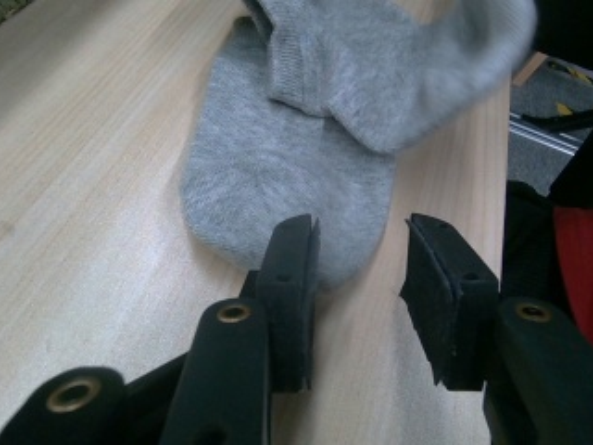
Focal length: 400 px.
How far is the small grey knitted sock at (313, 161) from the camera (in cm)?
13.9
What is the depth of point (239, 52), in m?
0.159
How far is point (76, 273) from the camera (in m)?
0.110
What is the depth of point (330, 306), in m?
0.124
